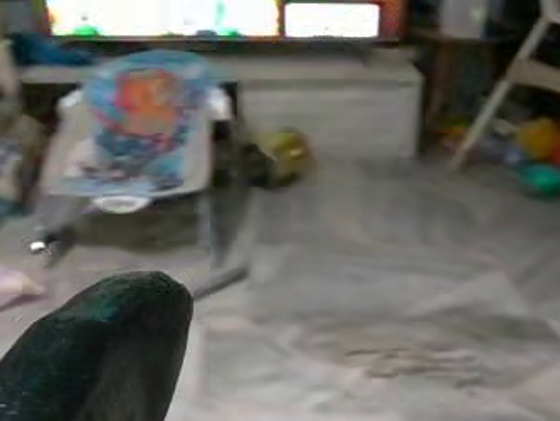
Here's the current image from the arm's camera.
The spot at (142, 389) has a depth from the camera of 8.5 cm.
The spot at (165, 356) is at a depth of 9.4 cm.
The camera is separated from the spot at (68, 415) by 6.6 cm.
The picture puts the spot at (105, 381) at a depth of 7.3 cm.
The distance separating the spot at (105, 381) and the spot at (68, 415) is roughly 0.7 cm.
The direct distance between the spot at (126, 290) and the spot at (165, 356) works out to 1.2 cm.
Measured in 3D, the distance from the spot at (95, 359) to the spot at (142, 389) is 1.4 cm.
